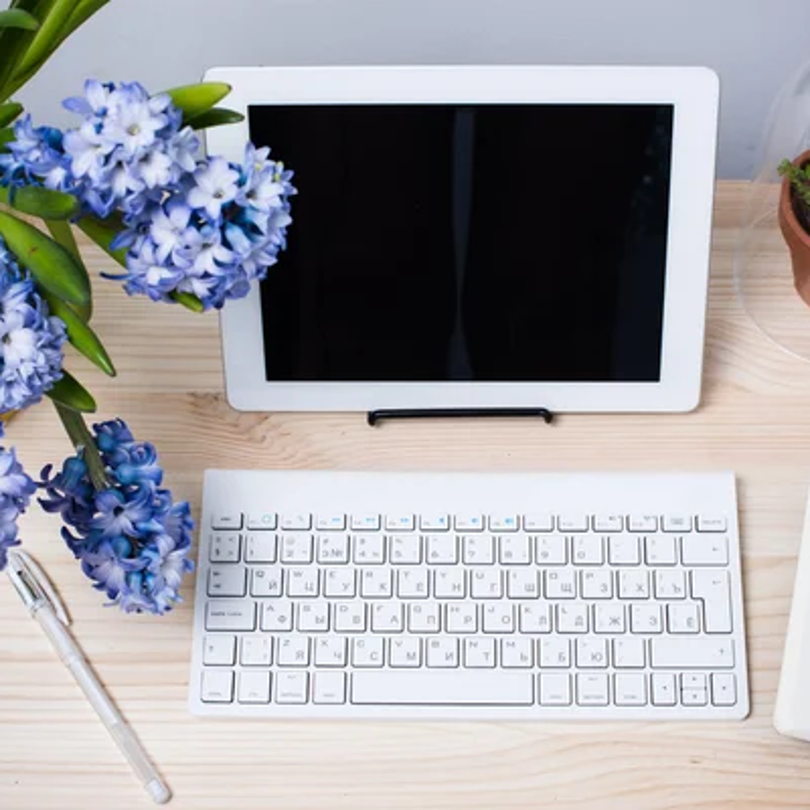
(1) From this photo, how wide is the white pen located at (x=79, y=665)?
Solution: Around 0.8 centimeters across.
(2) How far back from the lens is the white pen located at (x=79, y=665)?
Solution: The depth is 98.5 centimeters.
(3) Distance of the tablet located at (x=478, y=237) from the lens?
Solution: About 102.0 centimeters from the camera.
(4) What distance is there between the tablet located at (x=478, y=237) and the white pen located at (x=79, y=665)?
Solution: Best guess: 29.5 centimeters.
